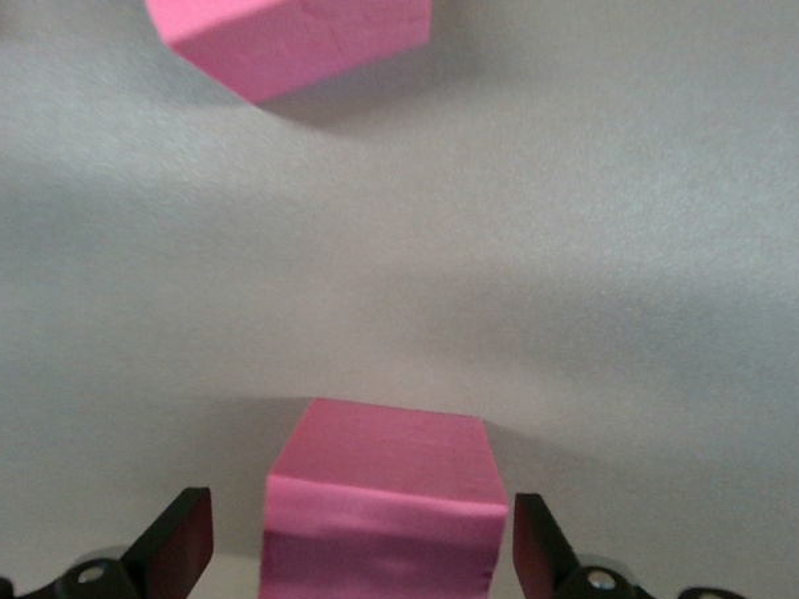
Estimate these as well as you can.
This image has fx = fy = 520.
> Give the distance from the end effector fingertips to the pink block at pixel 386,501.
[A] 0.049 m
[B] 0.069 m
A
